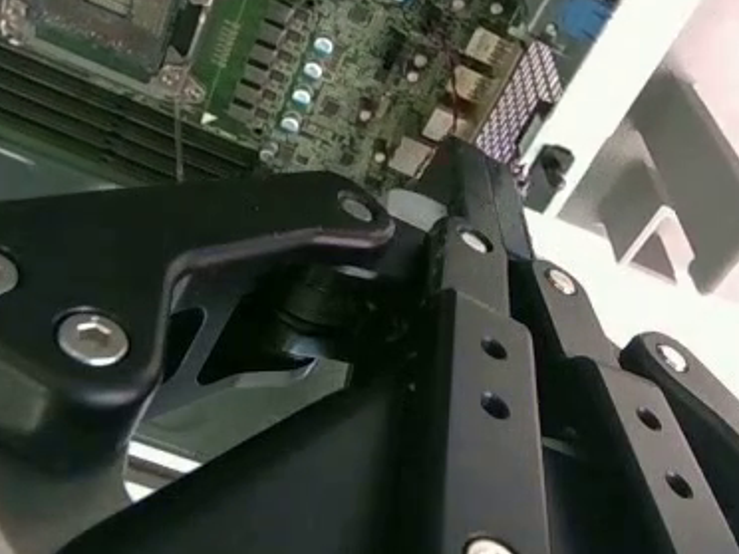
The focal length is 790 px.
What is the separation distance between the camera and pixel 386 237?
4.39 inches

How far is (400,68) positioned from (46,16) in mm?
155

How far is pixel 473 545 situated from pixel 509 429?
0.056ft

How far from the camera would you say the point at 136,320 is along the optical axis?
0.254ft

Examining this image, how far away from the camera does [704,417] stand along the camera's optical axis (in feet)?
0.34

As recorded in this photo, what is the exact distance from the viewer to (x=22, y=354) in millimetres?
69

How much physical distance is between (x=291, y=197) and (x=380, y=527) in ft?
0.16

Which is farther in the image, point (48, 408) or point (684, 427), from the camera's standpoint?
point (684, 427)

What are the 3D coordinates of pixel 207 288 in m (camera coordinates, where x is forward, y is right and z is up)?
(0.093, -0.019, -0.001)

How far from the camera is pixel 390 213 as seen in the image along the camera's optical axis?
12.7 cm

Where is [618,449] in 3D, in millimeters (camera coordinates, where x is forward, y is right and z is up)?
(86, 28, -19)

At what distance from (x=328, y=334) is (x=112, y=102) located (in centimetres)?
29.0

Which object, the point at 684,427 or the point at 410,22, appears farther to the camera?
the point at 410,22

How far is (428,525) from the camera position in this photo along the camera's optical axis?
0.07 metres

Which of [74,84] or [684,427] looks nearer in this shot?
[684,427]

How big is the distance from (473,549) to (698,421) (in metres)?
0.05

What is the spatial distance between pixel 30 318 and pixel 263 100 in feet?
0.98

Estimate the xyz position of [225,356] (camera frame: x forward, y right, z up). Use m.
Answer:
(0.107, -0.019, -0.010)

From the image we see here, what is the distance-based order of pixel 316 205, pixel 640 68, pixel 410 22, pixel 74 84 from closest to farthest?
pixel 316 205 → pixel 640 68 → pixel 410 22 → pixel 74 84

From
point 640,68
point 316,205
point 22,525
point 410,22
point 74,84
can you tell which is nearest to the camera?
point 22,525

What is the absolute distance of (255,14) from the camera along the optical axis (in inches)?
13.18

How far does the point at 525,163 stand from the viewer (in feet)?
0.66

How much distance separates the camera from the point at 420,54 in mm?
330
